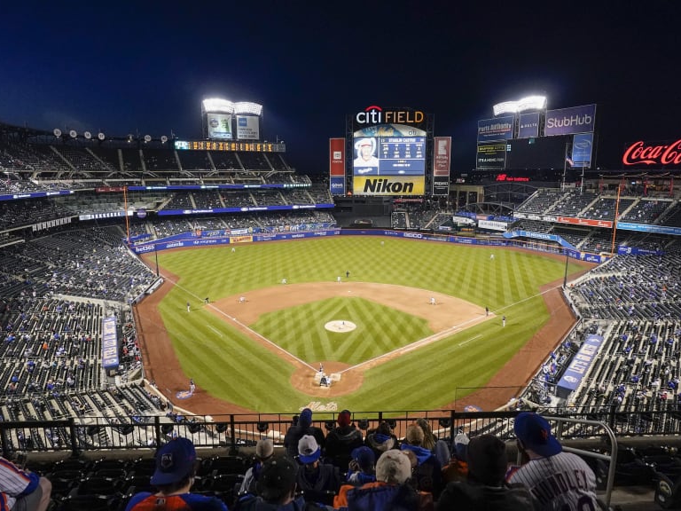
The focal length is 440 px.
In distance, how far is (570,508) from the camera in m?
3.64

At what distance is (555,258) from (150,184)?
57470mm

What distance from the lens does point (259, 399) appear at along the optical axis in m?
19.8

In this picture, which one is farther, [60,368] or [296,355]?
[296,355]

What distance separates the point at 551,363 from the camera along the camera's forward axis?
22010 millimetres

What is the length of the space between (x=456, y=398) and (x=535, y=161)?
55769 mm

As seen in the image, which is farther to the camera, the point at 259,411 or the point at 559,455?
the point at 259,411

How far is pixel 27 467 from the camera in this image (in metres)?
8.56

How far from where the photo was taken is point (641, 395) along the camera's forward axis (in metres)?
18.1

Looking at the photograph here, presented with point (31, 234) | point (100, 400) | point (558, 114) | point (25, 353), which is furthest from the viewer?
point (558, 114)

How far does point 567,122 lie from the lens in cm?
6124

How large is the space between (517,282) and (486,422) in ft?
78.5

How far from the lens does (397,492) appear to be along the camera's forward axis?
371cm

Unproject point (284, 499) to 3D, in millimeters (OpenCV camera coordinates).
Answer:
(-456, 1973, 3544)

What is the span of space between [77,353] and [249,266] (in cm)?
2442

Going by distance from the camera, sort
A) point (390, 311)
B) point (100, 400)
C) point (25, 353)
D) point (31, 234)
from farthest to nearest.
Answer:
1. point (31, 234)
2. point (390, 311)
3. point (25, 353)
4. point (100, 400)

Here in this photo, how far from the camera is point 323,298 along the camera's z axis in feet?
115

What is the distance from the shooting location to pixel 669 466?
7036 millimetres

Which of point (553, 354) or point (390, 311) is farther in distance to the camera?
point (390, 311)

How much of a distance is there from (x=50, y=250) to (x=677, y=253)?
5980cm

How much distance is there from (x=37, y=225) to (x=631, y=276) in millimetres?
55764

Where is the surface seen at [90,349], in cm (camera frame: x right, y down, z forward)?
(-1323, 494, 2295)

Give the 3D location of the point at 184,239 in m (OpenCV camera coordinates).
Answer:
(-20.50, -2.04, 57.43)
